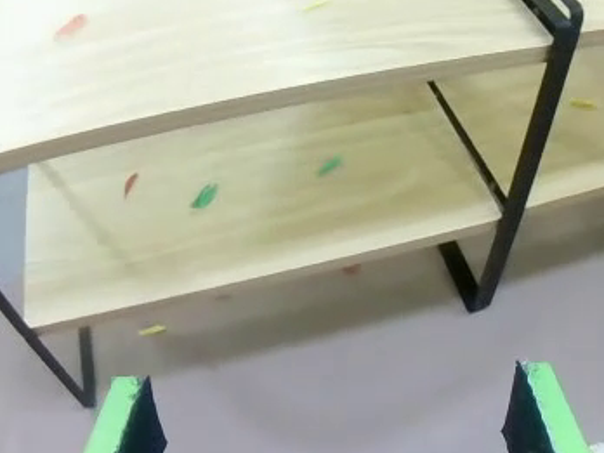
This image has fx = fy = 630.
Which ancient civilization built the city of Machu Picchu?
Machu Picchu was built by the Inca civilization.
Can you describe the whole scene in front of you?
I see a low shelving unit with pale wooden boards and black metal legs, standing on a grey floor. Small red, green and yellow pieces that look like leaves or feathers are scattered on the boards and the floor. The tips of my gripper, with bright green on them, show at the bottom of the view.
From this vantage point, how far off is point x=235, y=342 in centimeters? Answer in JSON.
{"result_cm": 62.7}
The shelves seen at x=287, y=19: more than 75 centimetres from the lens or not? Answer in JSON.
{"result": false}
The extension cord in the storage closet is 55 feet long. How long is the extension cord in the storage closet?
The extension cord is 55 feet long.
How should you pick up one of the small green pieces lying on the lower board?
Pinch it gently, close to the board.
